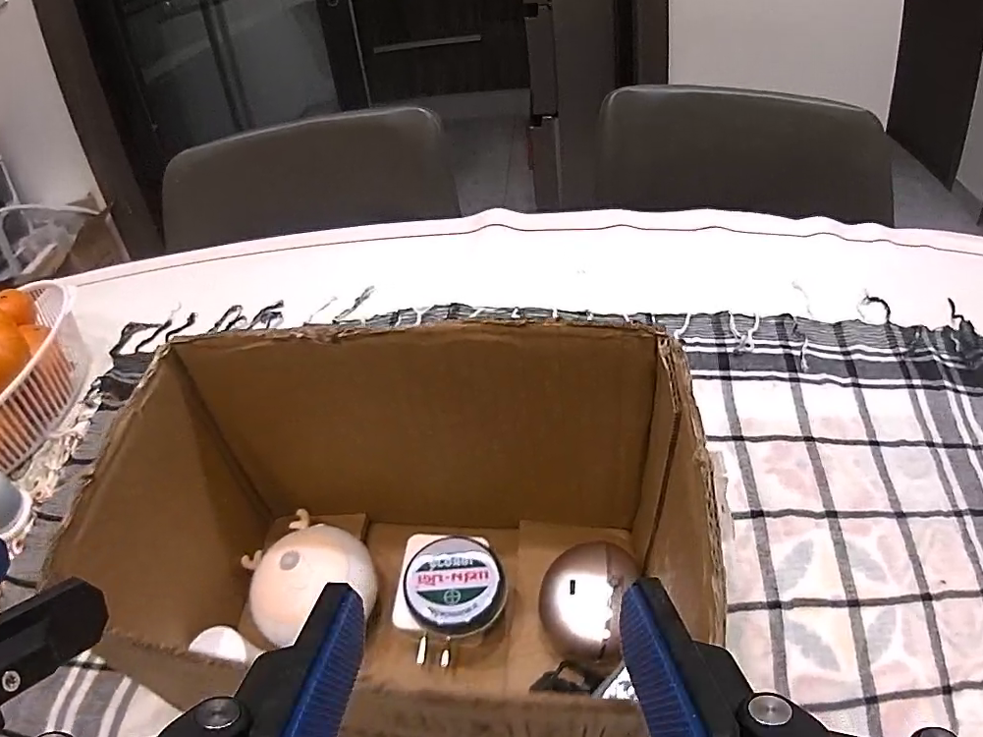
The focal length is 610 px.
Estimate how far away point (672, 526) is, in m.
0.228
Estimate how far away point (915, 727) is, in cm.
23.4
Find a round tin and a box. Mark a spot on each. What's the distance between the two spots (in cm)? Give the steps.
Round tin: at (456, 585), depth ~ 27.8 cm
Box: at (542, 438), depth ~ 28.1 cm
Difference across the image ~ 7.9 cm
Depth difference = 28.1 - 27.8 = 0.3 cm
Distance = sqrt(difference across the image**2 + depth difference**2) = sqrt(7.9**2 + 0.3**2) = 7.9 cm
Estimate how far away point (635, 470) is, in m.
0.290
